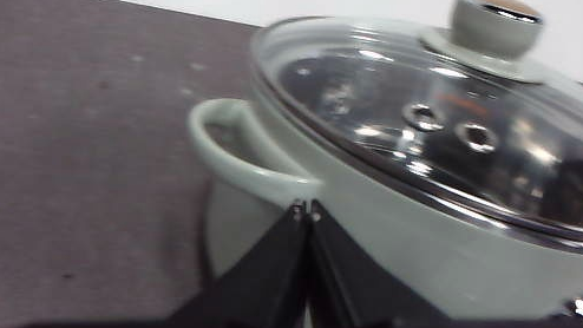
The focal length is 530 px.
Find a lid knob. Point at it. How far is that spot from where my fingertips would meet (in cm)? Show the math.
Where the fingertips would meet: pixel (305, 217), depth ≈ 13.3 cm
Lid knob: pixel (492, 25), depth ≈ 26.1 cm
Ahead = object depth − fingertip depth = 26.1 − 13.3 = 12.8 cm
Right of the fingertips ≈ 9.1 cm
Down from the fingertips ≈ -6.8 cm
Straight-line distance = √(ahead² + right² + down²) = √(12.8² + 9.1² + (-6.8)²) = 17.1 cm
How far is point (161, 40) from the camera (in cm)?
63.4
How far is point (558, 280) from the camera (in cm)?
20.4
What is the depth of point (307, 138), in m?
0.227
